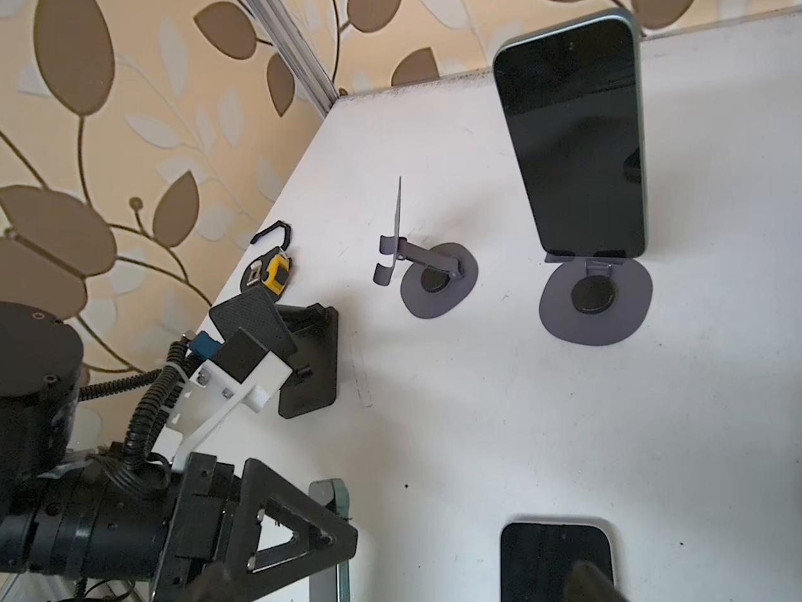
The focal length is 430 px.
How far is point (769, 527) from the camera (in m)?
0.241
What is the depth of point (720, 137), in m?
0.364
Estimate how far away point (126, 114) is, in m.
0.566
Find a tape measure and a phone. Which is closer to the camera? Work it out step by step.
Tape measure: at (268, 272), depth ≈ 54.5 cm
Phone: at (565, 71), depth ≈ 21.8 cm
Depths: 21.8 < 54.5
Closer to the camera: phone
